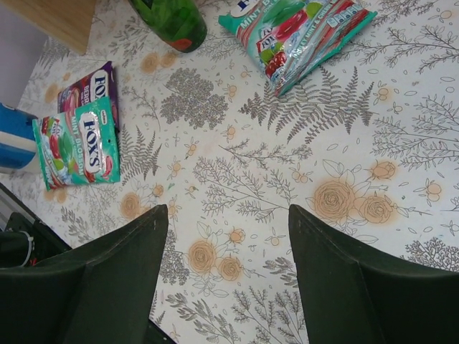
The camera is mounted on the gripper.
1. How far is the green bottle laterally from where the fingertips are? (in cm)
left by 7.1
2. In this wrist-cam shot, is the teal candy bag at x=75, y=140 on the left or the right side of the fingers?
left
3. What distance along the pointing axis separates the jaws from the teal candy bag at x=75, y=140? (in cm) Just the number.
25.8
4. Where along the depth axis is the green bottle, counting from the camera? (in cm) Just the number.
37.1
